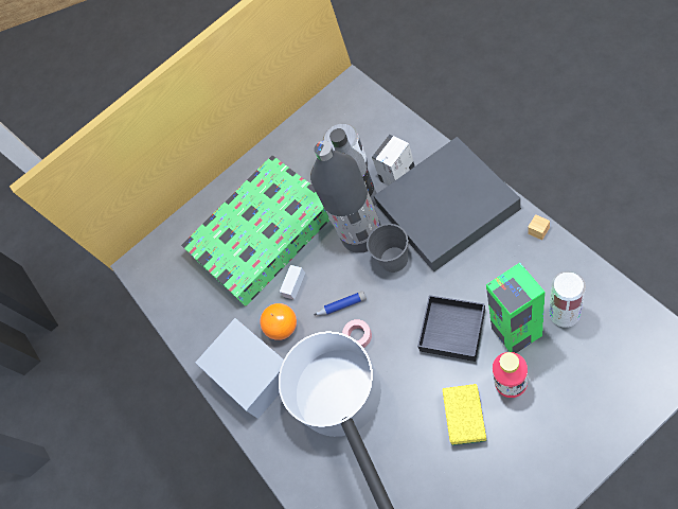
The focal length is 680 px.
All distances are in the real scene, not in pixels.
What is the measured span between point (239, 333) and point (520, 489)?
568 mm

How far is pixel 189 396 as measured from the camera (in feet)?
7.781

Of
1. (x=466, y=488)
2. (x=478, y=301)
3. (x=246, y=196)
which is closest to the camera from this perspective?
(x=466, y=488)

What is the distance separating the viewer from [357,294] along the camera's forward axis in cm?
133.0

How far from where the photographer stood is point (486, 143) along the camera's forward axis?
2530mm

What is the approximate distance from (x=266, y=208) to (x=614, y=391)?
2.460 feet

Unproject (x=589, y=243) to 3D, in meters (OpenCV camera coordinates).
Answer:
(0.827, -0.037, 2.268)

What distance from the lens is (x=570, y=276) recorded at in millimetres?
1124

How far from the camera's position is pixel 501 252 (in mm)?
1316

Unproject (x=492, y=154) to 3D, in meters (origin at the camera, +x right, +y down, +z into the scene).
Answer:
(0.559, -0.366, 2.505)

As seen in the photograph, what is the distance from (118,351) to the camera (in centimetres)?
251.9

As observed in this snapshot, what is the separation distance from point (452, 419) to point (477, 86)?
1784mm

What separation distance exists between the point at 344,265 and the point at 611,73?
1.667 meters

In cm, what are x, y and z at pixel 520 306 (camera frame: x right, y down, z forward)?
(27.7, 8.0, 104.7)

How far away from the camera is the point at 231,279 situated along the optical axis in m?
1.374

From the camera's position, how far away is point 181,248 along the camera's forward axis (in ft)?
4.923

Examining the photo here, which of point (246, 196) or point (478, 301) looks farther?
point (246, 196)

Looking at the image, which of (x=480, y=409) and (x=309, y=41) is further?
(x=309, y=41)

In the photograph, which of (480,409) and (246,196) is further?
(246,196)

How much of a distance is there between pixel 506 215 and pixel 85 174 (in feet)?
2.748

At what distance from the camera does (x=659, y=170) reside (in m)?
2.322

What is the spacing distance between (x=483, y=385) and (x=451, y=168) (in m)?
0.437

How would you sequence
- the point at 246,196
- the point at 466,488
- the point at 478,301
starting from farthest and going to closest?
the point at 246,196 → the point at 478,301 → the point at 466,488
